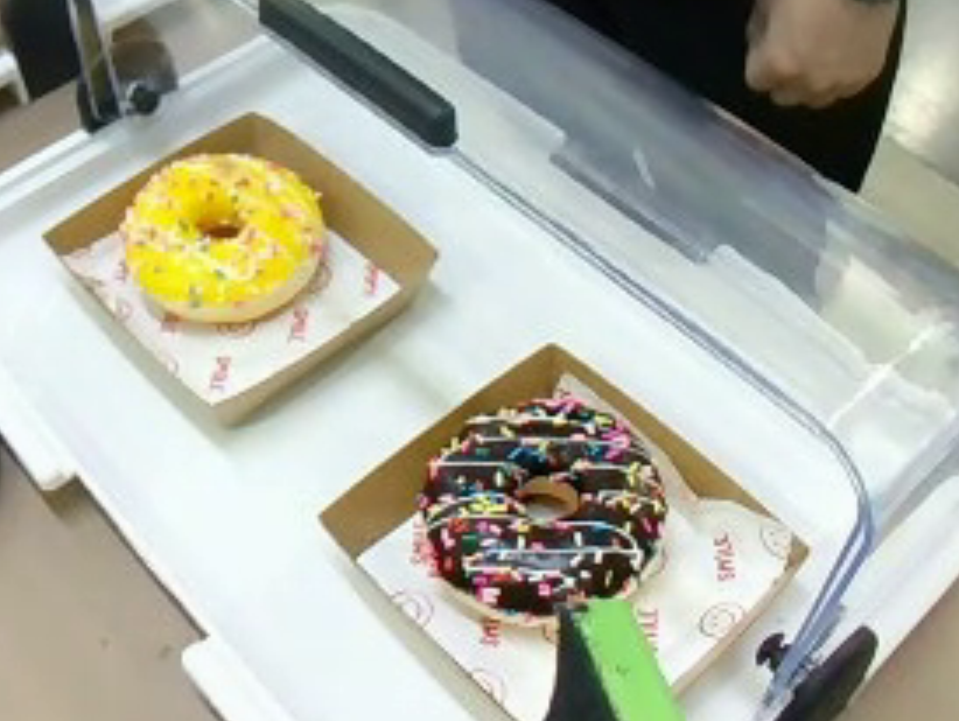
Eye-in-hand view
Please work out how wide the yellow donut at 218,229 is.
91 mm
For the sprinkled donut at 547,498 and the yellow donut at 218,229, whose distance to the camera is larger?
the yellow donut
